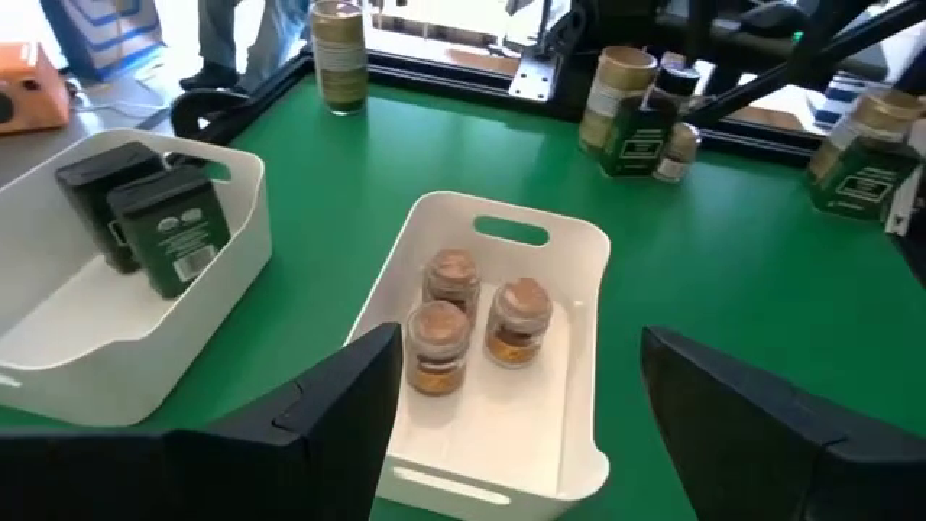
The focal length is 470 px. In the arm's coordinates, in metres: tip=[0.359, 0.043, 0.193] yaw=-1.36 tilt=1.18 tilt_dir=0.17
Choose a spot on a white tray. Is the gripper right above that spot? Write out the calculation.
White tray: at (494, 458)
Where the gripper would land: below the picture
Offset right in the picture ≈ 0.024 m
Offset up in the picture ≈ 0.065 m
Picture right, in the arm's axes = (cos(yaw), sin(yaw)) = (cos(-1.36), sin(-1.36)) = (0.209, -0.978)
Picture up, in the arm's axes = (-sin(yaw), cos(yaw)) = (0.978, 0.209)
Move = offset right × picture right + offset up × picture up = 0.024 × (0.209, -0.978) + 0.065 × (0.978, 0.209) = (0.069, -0.010) m
Target = tip + move = (0.359, 0.043) + (0.069, -0.010) = (0.428, 0.033) m
Length of the move = √(0.069² + (-0.010)²) = 0.070 m
Lined up (within 0.02 m)? 0.070 ≥ 0.02, so no
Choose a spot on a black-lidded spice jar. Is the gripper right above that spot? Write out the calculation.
Black-lidded spice jar: at (165, 207)
Where the gripper would land: below the picture
Offset right in the picture ≈ -0.199 m
Offset up in the picture ≈ 0.182 m
Picture right, in the arm's axes = (cos(yaw), sin(yaw)) = (cos(-1.36), sin(-1.36)) = (0.209, -0.978)
Picture up, in the arm's axes = (-sin(yaw), cos(yaw)) = (0.978, 0.209)
Move = offset right × picture right + offset up × picture up = -0.199 × (0.209, -0.978) + 0.182 × (0.978, 0.209) = (0.136, 0.233) m
Target = tip + move = (0.359, 0.043) + (0.136, 0.233) = (0.495, 0.276) m
Length of the move = √(0.136² + 0.233²) = 0.270 m
Lined up (within 0.02 m)? 0.270 ≥ 0.02, so no
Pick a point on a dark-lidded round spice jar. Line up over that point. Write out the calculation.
Dark-lidded round spice jar: at (523, 306)
Where the gripper would land: below the picture
Offset right in the picture ≈ 0.037 m
Offset up in the picture ≈ 0.135 m
Picture right, in the arm's axes = (cos(yaw), sin(yaw)) = (cos(-1.36), sin(-1.36)) = (0.209, -0.978)
Picture up, in the arm's axes = (-sin(yaw), cos(yaw)) = (0.978, 0.209)
Move = offset right × picture right + offset up × picture up = 0.037 × (0.209, -0.978) + 0.135 × (0.978, 0.209) = (0.140, -0.008) m
Target = tip + move = (0.359, 0.043) + (0.140, -0.008) = (0.499, 0.035) m
Length of the move = √(0.140² + (-0.008)²) = 0.140 m
Lined up before the move (within 0.02 m)? 0.140 ≥ 0.02, so no
